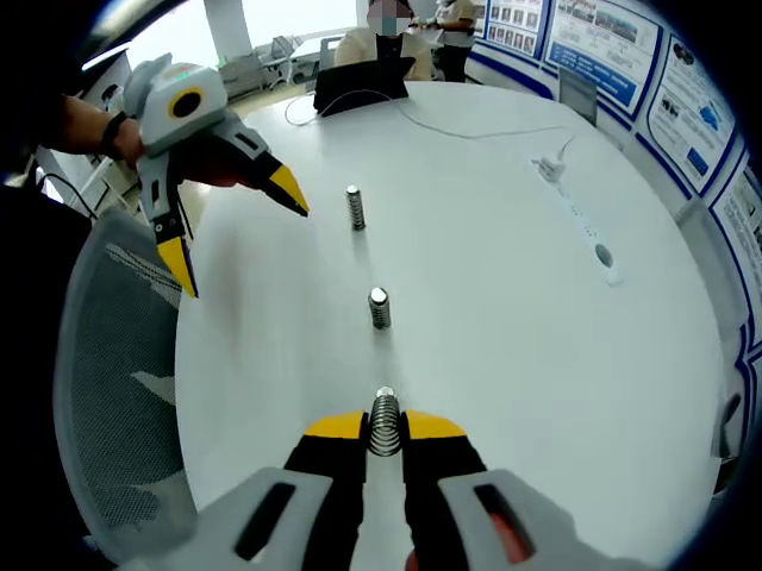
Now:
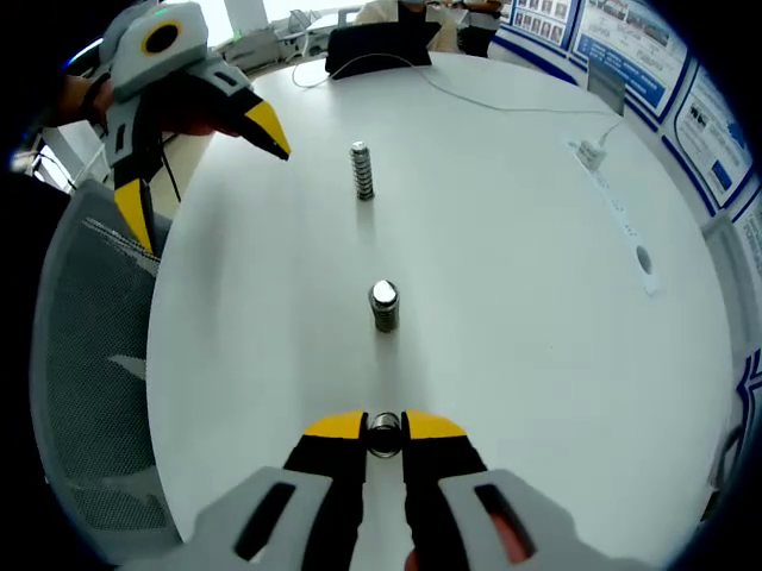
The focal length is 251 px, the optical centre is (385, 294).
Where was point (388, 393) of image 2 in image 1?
[386, 375]
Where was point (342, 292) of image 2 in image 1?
[345, 302]
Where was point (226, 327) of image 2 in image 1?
[252, 335]
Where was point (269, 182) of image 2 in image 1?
[277, 216]
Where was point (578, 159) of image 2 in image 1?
[539, 175]
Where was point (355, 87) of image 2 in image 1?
[342, 123]
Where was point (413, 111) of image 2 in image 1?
[393, 146]
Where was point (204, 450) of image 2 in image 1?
[232, 441]
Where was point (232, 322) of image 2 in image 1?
[257, 331]
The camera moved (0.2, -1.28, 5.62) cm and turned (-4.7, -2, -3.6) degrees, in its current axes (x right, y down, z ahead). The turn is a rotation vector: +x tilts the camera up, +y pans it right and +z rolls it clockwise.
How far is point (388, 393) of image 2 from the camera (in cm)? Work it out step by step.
Match in image 1: (386, 375)
Lens distortion: small
With the camera's turn undone = (386, 375) rotated by (4.7, 2, 3.6) degrees = (390, 353)
Disparity in y = 353 - 393 = -40 px
Pixels from centre = 353 - 294 = 59 px
Depth = (focal length * move down - pixels from centre * move ahead) / disparity = (251 * (-1.28) - 59 * 5.62) / (-40) = (-321.28 - 331.58) / (-40) = -652.86 / (-40) = 16.3 cm
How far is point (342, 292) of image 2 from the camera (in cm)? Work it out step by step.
Match in image 1: (345, 302)
Lens distortion: small
With the camera's turn undone = (345, 302) rotated by (4.7, 2, 3.6) degrees = (354, 279)
Disparity in y = 279 - 292 = -13 px
Pixels from centre = 279 - 294 = -15 px
Depth = (focal length * move down - pixels from centre * move ahead) / disparity = (251 * (-1.28) - (-15) * 5.62) / (-13) = (-321.28 - (-84.3)) / (-13) = -236.98 / (-13) = 18.2 cm
